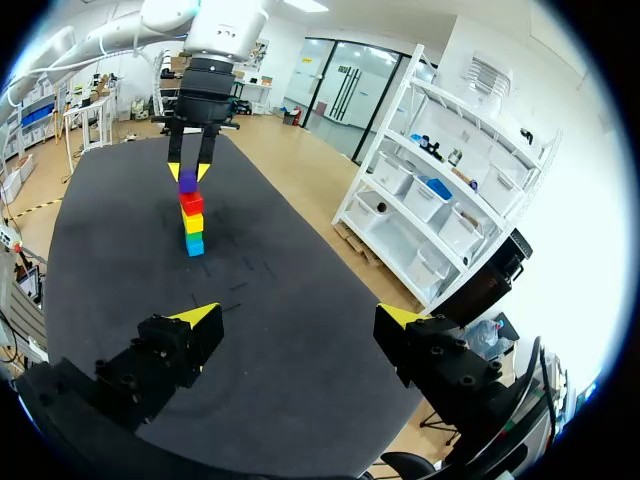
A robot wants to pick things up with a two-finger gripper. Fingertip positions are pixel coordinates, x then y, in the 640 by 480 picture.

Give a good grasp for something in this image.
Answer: [[173, 196], [202, 189]]

